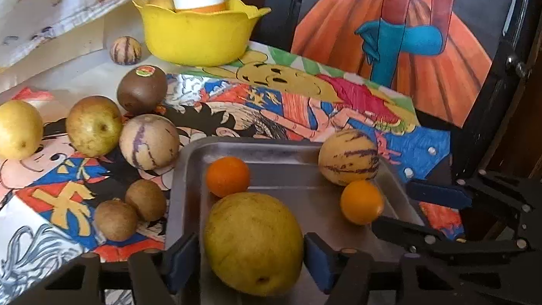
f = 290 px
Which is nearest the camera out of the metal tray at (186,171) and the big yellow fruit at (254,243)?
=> In the depth comparison of the metal tray at (186,171) and the big yellow fruit at (254,243), the closer one is the big yellow fruit.
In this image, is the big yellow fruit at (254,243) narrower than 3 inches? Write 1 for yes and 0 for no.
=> 1
